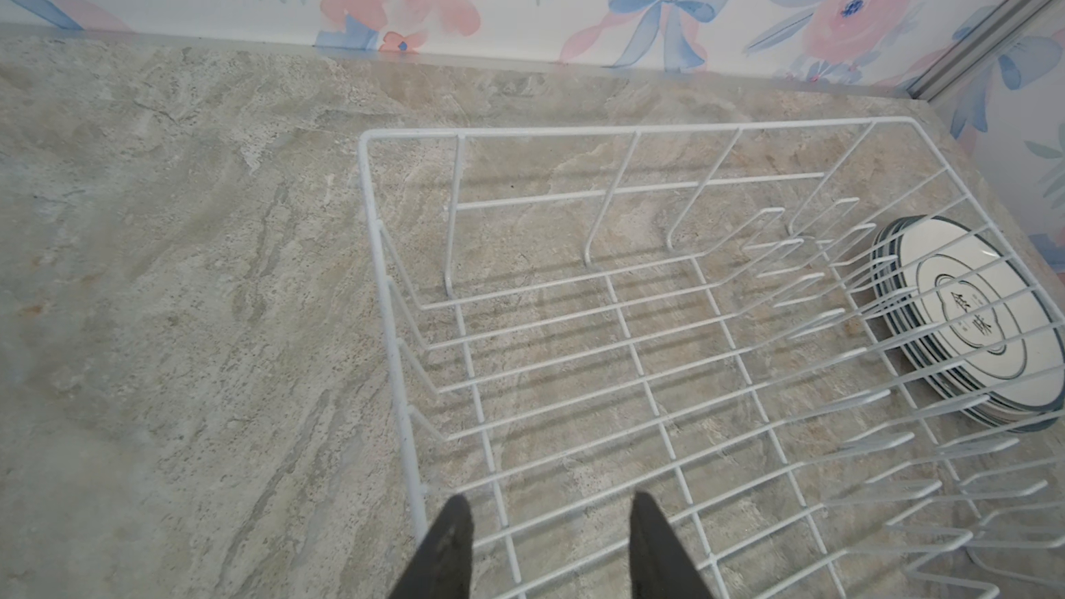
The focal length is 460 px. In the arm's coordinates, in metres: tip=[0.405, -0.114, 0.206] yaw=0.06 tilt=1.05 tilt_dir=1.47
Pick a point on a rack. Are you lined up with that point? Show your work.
Rack: at (631, 309)
Spot straight below the gripper: (451, 550)
Error right in the picture ≈ 0.122 m
Error up in the picture ≈ 0.148 m
Picture right, in the arm's axes = (cos(yaw), sin(yaw)) = (cos(0.06), sin(0.06)) = (0.998, 0.060)
Picture up, in the arm's axes = (-sin(yaw), cos(yaw)) = (-0.060, 0.998)
Move = error right × picture right + error up × picture up = 0.122 × (0.998, 0.060) + 0.148 × (-0.060, 0.998) = (0.113, 0.155) m
Target = tip + move = (0.405, -0.114) + (0.113, 0.155) = (0.518, 0.041) m
Length of the move = √(0.113² + 0.155²) = 0.192 m
Lined up (within 0.02 m)? 0.192 ≥ 0.02, so no
